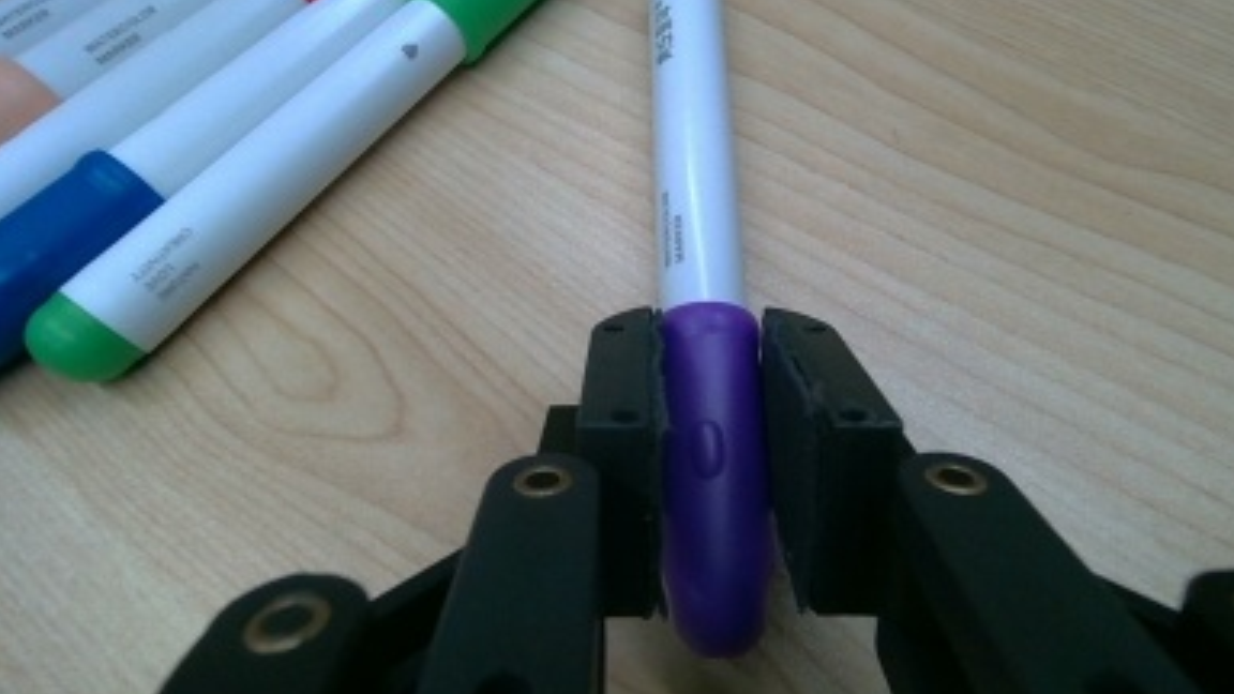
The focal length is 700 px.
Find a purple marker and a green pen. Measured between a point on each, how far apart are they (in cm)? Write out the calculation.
Purple marker: pixel (715, 480), depth ≈ 8.3 cm
Green pen: pixel (133, 293), depth ≈ 10.7 cm
Difference across the image ≈ 9.0 cm
Depth difference = 10.7 - 8.3 = 2.4 cm
Straight-line distance = √(difference across the image² + depth difference²) = √(9.0² + 2.4²) = 9.3 cm
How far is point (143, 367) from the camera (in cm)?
11.6
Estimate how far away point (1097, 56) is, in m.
0.154
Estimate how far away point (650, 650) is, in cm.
8.6
